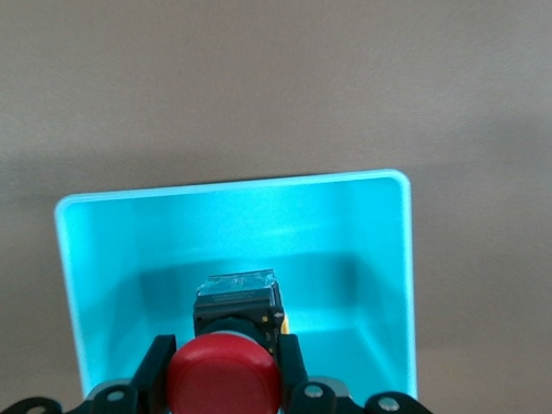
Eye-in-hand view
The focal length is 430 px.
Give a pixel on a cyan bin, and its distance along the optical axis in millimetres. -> (69, 259), 174 mm
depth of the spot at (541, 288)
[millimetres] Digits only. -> 265
